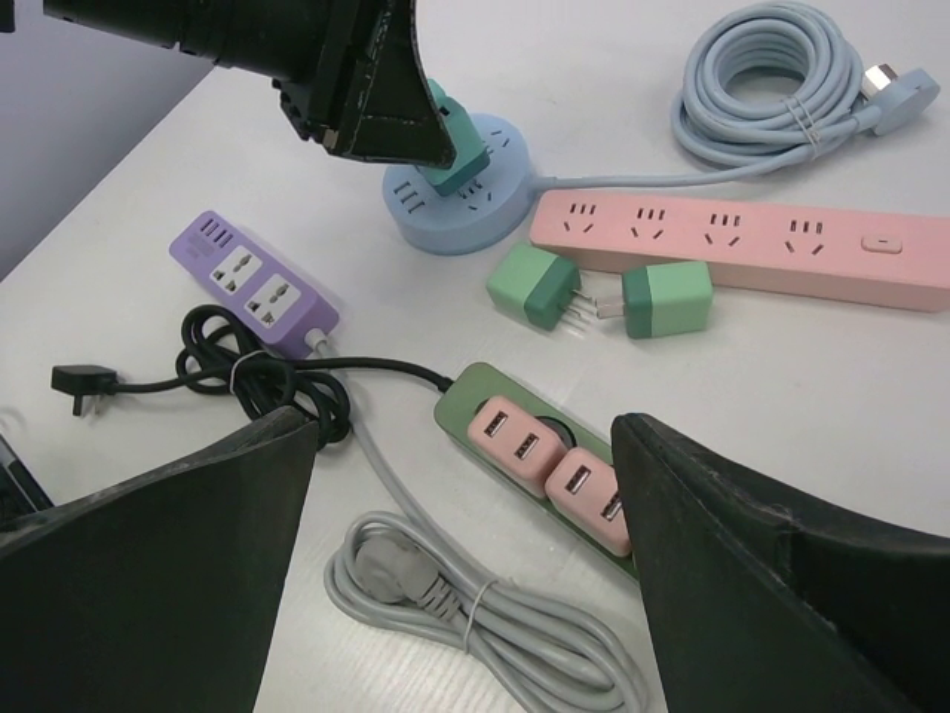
Gripper needs to go left or right to reach the teal plug @ 668,297? -> Right.
How far forward until the jaws are level with the round blue socket hub @ 460,223? -> 0.231m.
In order to align with the purple power strip @ 239,274, should the arm translate left or right? -> Left.
How far does the hand need to go straight ahead to be even with the teal plug @ 668,297? -> 0.138m.
does the gripper's pointing line pass within 0.05m of the round blue socket hub @ 460,223 -> No.
How far forward along the gripper's axis does the purple power strip @ 239,274 sit relative to the gripper's fingertips? -> 0.233m.
